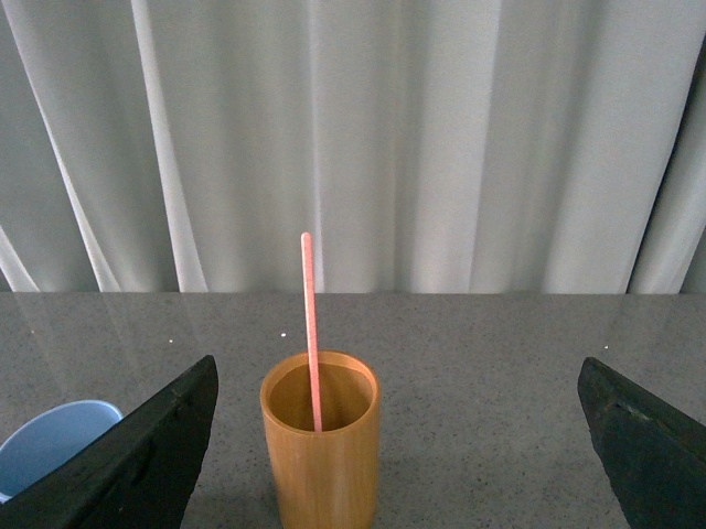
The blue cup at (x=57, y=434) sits 0.330 meters from the gripper's fingertips.
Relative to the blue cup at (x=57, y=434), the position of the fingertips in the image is higher.
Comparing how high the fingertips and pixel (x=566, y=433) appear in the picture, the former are higher.
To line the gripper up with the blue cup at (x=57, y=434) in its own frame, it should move 0.226 meters left and 0.195 meters down.
